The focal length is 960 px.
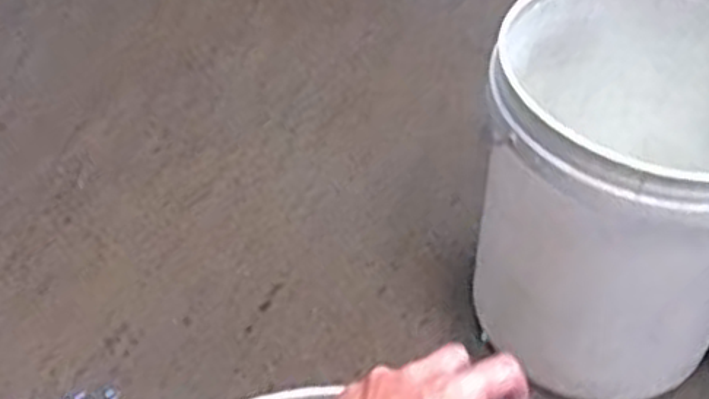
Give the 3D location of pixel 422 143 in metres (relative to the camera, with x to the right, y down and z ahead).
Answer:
(0.091, -0.075, 1.280)

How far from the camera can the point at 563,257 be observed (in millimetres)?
848

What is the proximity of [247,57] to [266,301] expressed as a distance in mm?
461

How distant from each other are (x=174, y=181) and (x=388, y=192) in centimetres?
26.6

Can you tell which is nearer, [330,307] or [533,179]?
[533,179]

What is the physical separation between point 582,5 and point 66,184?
0.65 meters

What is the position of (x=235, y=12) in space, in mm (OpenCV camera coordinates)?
(-184, -290, 1493)

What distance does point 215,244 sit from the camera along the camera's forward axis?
1122 millimetres

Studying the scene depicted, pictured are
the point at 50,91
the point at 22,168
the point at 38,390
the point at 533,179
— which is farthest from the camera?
the point at 50,91

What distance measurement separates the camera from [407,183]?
1.21m

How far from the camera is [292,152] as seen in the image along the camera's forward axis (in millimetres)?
1247

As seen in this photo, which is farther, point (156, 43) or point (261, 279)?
point (156, 43)

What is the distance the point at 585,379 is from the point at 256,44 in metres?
0.72

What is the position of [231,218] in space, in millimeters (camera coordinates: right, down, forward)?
(-147, 23, 1156)

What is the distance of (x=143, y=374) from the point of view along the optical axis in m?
0.99

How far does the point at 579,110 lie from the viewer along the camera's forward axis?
3.444 feet

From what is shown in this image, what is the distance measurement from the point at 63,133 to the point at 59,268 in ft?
0.78

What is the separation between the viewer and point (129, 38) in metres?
1.44

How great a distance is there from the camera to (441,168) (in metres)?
1.25

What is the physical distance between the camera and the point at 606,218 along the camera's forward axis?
2.558 feet

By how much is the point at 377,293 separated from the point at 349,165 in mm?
214

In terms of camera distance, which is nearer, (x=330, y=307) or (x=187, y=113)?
(x=330, y=307)

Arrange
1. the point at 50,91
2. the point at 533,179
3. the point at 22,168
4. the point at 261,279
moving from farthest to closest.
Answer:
the point at 50,91 > the point at 22,168 > the point at 261,279 > the point at 533,179
